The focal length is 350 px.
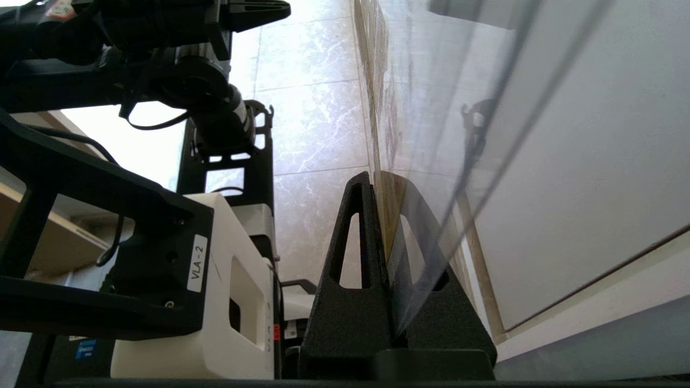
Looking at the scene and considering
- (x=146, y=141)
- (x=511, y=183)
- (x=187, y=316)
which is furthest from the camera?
(x=146, y=141)

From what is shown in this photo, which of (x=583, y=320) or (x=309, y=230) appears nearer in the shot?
(x=583, y=320)

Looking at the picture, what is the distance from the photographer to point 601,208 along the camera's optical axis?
1.857ft

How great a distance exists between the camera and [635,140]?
0.48 meters

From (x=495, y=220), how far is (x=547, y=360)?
0.72 meters

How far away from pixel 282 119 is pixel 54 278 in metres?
1.20

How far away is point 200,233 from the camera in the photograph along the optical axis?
251mm

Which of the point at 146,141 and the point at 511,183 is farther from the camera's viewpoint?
the point at 146,141

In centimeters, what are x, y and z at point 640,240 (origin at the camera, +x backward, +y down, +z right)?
(-49.5, 6.5, 41.5)

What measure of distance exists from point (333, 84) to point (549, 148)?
1.44 m

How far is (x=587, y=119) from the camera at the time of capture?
57.4cm

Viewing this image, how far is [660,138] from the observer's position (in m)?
0.44

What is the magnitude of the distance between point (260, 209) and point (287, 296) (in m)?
0.66

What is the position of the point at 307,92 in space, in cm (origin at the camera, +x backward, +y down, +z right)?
(-192.7, -55.9, -21.9)

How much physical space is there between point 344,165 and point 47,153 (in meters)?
1.48

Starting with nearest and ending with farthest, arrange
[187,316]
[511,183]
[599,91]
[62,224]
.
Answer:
[187,316], [599,91], [511,183], [62,224]

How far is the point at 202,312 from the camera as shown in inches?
9.06

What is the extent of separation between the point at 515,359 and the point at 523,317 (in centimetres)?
53.3

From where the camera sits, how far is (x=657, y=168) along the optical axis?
45.2cm

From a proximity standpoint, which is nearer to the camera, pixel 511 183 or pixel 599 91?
pixel 599 91

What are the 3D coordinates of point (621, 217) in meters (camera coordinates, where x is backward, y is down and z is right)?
(-0.525, 0.035, 0.411)

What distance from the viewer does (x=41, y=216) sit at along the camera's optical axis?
0.20 m

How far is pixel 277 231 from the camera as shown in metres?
1.49
